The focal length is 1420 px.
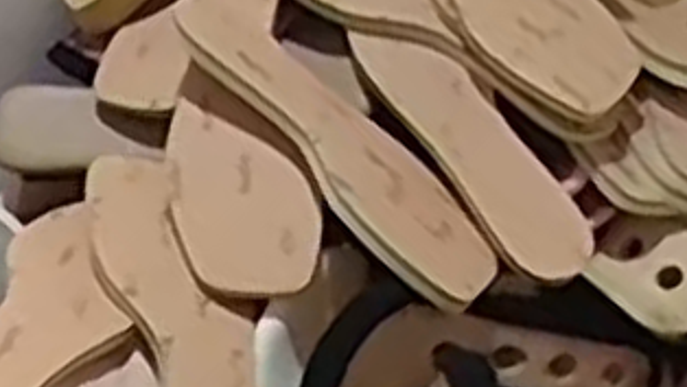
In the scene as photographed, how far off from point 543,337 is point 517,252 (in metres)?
0.049

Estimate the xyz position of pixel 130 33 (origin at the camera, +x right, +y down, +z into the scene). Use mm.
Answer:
(-131, -98, 870)

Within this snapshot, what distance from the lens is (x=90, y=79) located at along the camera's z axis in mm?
899

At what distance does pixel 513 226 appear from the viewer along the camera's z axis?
77.8 centimetres

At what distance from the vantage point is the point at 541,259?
30.17 inches

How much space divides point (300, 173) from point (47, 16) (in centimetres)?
24.0

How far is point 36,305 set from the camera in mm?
729

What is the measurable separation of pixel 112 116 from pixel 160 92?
0.043m

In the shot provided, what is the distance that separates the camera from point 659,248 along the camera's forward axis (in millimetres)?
793

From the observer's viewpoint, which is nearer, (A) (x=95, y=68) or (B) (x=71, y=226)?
(B) (x=71, y=226)

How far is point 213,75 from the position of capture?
0.808 metres

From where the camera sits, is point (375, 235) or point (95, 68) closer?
point (375, 235)

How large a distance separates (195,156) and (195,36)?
69 millimetres

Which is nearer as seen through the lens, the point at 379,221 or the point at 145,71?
the point at 379,221

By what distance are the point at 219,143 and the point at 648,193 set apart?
9.49 inches

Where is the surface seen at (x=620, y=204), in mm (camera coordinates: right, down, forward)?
(156, 6, 801)

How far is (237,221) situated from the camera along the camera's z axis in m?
0.781

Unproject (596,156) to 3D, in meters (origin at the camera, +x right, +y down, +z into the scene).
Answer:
(0.143, -0.021, 0.802)

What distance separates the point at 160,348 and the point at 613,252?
0.869 ft

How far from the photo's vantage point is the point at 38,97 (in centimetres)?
87.0

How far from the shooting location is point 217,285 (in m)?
0.773
